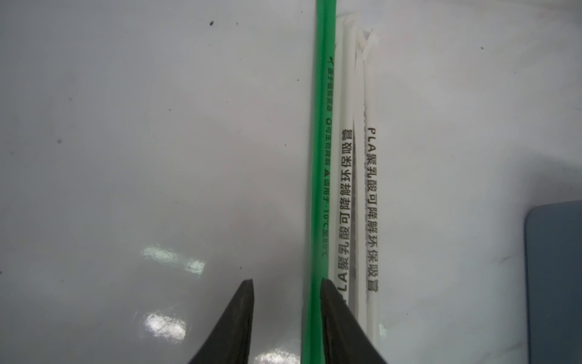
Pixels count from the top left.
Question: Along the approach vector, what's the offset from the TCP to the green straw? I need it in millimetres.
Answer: Roughly 37 millimetres

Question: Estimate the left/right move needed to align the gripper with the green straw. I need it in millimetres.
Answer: 17 millimetres to the right

